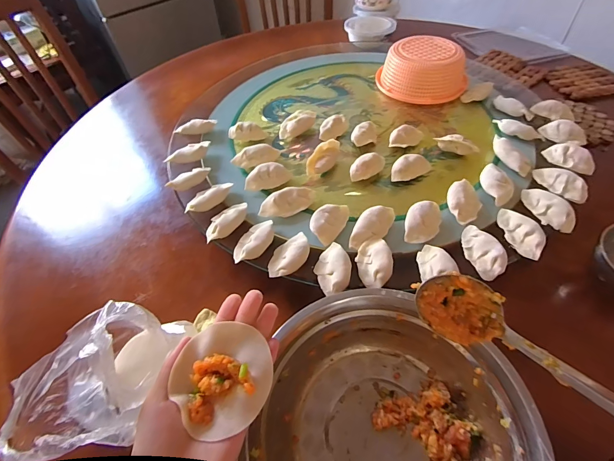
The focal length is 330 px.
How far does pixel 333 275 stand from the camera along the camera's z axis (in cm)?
37.5

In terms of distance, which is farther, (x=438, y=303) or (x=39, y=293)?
(x=39, y=293)

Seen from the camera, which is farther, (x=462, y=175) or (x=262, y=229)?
(x=462, y=175)

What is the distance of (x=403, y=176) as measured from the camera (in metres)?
0.48

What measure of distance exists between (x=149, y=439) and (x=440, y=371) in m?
0.28

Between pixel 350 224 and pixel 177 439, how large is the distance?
0.30m

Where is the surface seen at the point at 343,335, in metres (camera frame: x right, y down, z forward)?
(0.041, 0.117, 0.369)

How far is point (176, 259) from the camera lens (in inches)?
18.34

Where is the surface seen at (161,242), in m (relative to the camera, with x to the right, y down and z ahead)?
(-0.216, 0.018, 0.490)

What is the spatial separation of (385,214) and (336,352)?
18.2 centimetres

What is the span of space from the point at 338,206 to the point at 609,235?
1.086ft

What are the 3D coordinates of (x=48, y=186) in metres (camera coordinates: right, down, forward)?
(-0.506, -0.085, 0.644)

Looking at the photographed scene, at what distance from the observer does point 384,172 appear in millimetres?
509

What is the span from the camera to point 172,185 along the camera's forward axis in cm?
47.5

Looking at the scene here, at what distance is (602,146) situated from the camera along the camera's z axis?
588 millimetres

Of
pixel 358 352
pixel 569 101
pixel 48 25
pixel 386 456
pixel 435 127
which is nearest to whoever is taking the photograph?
pixel 386 456

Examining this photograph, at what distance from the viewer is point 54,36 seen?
3.407 feet

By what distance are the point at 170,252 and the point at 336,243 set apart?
245 millimetres

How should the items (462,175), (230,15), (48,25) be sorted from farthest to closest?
1. (230,15)
2. (48,25)
3. (462,175)

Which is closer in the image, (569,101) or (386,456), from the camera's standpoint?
(386,456)

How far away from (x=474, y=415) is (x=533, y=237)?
216 mm

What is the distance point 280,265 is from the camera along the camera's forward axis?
0.39 m

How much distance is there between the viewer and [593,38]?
96.2cm
